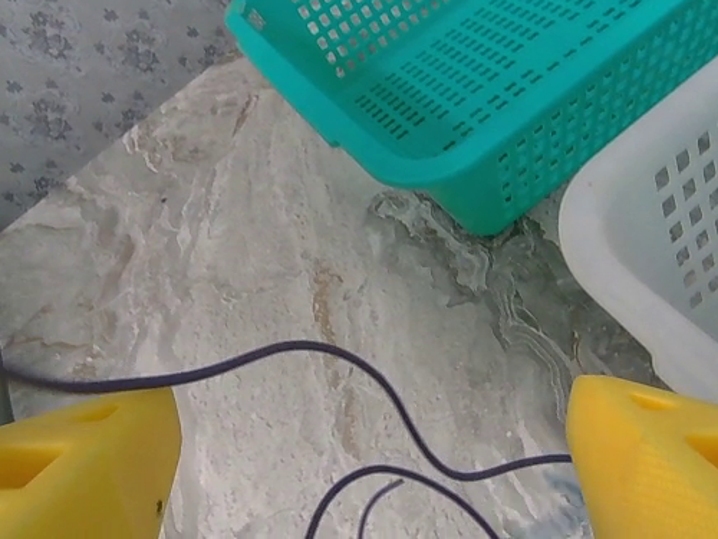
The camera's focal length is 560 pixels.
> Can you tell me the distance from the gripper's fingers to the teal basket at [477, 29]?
My estimate: 15.3 inches.
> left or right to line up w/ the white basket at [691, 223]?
Right for the white basket at [691, 223].
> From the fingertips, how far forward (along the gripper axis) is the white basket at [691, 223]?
4.7 inches along the approach axis.
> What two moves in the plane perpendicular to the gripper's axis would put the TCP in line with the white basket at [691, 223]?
You'd move 4.9 inches to the right and 1.2 inches down.
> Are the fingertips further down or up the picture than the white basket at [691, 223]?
The fingertips are further down in the picture.
